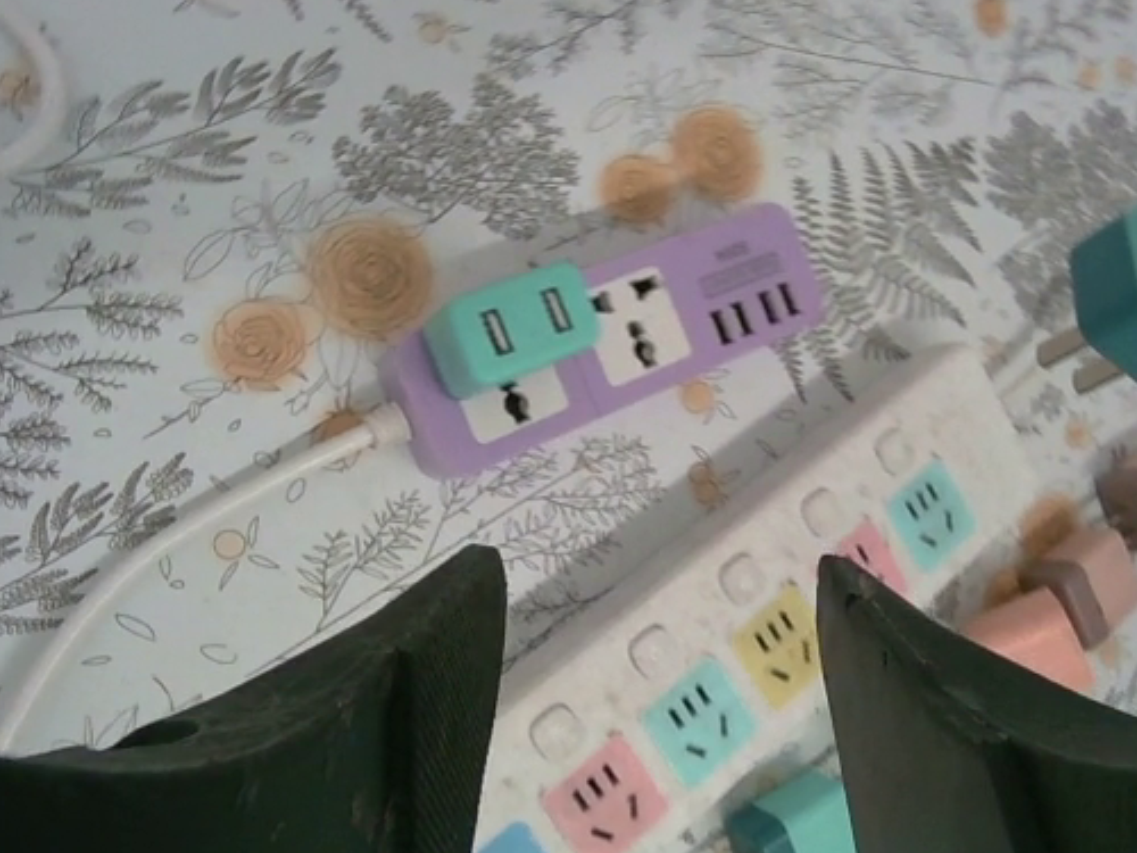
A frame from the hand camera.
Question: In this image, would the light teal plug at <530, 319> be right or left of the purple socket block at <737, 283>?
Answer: left

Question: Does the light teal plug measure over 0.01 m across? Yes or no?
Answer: Yes

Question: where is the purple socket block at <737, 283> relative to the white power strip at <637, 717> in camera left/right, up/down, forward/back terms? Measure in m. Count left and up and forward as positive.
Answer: [-0.036, 0.151, 0.023]

